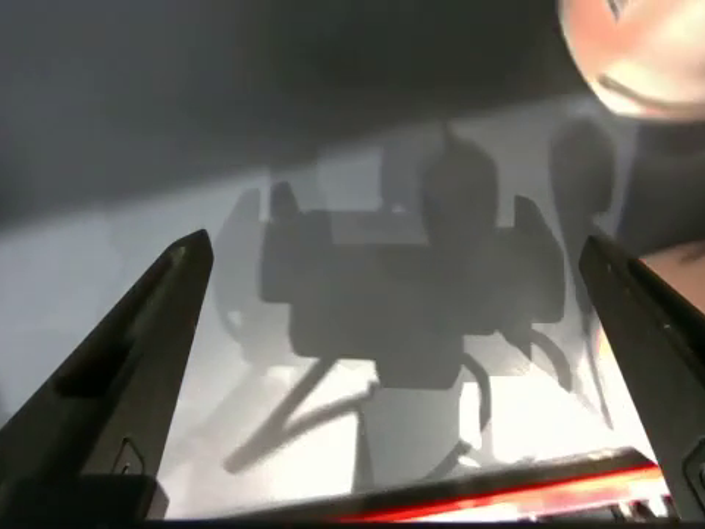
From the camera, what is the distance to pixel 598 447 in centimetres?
18.0

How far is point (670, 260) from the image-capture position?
0.553 feet

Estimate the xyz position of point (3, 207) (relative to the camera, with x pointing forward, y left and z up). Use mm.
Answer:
(211, 149, 24)

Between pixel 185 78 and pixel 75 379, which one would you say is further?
pixel 185 78

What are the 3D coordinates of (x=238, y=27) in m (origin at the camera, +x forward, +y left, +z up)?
(0.202, 0.047, 0.098)

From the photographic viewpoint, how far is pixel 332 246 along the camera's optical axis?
194 mm

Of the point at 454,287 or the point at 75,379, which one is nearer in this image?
the point at 75,379

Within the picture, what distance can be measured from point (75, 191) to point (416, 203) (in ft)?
0.468

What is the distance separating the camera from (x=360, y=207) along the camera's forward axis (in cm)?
19.4

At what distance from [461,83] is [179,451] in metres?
0.184

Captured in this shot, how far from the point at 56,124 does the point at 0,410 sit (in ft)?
0.402

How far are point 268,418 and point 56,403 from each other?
4.67 inches

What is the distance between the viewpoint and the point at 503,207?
0.619ft

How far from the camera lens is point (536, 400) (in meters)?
0.183

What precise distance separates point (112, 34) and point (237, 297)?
0.124 metres

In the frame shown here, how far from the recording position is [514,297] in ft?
0.610

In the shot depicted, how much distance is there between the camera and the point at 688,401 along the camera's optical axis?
0.278 ft

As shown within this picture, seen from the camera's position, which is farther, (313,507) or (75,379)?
(313,507)

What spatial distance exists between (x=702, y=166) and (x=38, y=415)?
219mm

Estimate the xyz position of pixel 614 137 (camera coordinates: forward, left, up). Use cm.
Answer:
(18.6, -10.2, 4.9)

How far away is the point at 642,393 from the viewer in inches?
3.99
